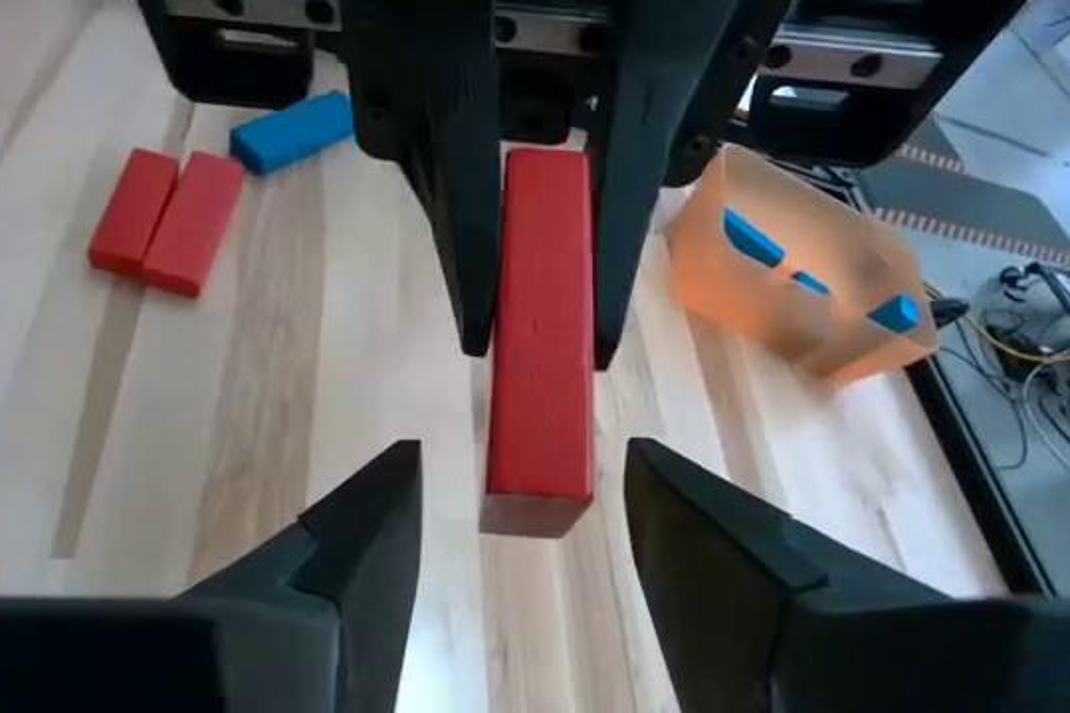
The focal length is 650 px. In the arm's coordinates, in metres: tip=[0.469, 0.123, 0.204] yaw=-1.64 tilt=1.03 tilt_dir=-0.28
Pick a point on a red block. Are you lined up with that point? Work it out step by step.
Red block: at (537, 494)
Where the gripper would land if lowered vertically: (519, 471)
Error right in the image ≈ -0.006 m (as if seen from straight overhead; perspective puts the point's pixel right of the landing spot)
Error up in the image ≈ -0.013 m
Image right, in the arm's axes = (cos(yaw), sin(yaw)) = (cos(-1.64), sin(-1.64)) = (-0.069, -0.998)
Image up, in the arm's axes = (-sin(yaw), cos(yaw)) = (0.998, -0.069)
Move = error right · image right + error up · image up = -0.006 · (-0.069, -0.998) + (-0.013) · (0.998, -0.069) = (-0.013, 0.007) m
Goal = tip + move = (0.469, 0.123) + (-0.013, 0.007) = (0.456, 0.130) m
Length of the move = √((-0.013)² + 0.007²) = 0.015 m
Lined up (within 0.02 m)? 0.015 < 0.02, so yes
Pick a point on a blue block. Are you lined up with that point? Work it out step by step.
Blue block: at (296, 131)
Where the gripper would land if lowered vertically: (519, 471)
Error right in the image ≈ -0.060 m
Error up in the image ≈ 0.307 m
Image right, in the arm's axes = (cos(yaw), sin(yaw)) = (cos(-1.64), sin(-1.64)) = (-0.069, -0.998)
Image up, in the arm's axes = (-sin(yaw), cos(yaw)) = (0.998, -0.069)
Move = error right · image right + error up · image up = -0.060 · (-0.069, -0.998) + 0.307 · (0.998, -0.069) = (0.311, 0.039) m
Goal = tip + move = (0.469, 0.123) + (0.311, 0.039) = (0.780, 0.162) m
Length of the move = √(0.311² + 0.039²) = 0.313 m
Lined up (within 0.02 m)? 0.313 ≥ 0.02, so no
